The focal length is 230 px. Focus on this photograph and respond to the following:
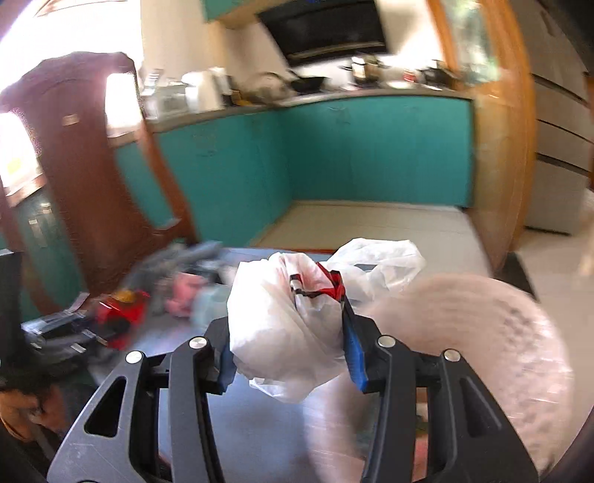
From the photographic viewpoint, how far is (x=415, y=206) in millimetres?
1397

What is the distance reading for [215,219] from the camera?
1.038 m

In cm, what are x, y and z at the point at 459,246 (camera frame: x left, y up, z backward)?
(-89.5, -2.8, -99.6)

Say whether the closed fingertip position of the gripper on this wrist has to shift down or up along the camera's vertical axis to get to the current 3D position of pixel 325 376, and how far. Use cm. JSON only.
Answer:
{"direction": "down", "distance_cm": 2.9}

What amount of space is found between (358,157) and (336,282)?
1.459 meters

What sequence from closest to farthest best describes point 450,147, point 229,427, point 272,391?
point 272,391
point 229,427
point 450,147

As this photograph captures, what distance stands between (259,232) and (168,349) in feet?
3.707

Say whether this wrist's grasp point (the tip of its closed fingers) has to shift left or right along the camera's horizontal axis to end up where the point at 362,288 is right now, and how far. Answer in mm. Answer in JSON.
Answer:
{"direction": "right", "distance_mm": 43}

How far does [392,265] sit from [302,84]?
1.683 meters

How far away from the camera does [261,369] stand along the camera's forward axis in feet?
0.270

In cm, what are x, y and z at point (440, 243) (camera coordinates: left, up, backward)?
(-79.6, -1.2, -105.8)

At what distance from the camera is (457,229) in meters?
1.118

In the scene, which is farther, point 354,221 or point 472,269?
point 354,221

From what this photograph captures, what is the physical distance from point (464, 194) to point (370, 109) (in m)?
0.841

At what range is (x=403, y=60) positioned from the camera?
1.225m

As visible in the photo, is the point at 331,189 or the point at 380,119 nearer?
the point at 380,119

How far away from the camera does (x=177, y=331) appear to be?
0.303 m

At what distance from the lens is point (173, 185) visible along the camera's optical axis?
1.544ft

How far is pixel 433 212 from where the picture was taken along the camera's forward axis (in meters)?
1.324

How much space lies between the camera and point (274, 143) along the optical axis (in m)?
1.416

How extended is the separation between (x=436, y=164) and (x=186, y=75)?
60.68 inches

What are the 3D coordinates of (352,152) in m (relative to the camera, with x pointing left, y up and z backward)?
(-0.385, 0.578, -1.390)

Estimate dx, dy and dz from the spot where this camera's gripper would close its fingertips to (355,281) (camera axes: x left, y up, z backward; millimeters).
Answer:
(-39, 11, -11)

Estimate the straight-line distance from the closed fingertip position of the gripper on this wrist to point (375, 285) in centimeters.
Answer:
5.5

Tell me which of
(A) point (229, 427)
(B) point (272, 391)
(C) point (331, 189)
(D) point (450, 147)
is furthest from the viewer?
(C) point (331, 189)

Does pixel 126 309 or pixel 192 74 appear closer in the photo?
pixel 126 309

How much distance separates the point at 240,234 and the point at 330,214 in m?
0.655
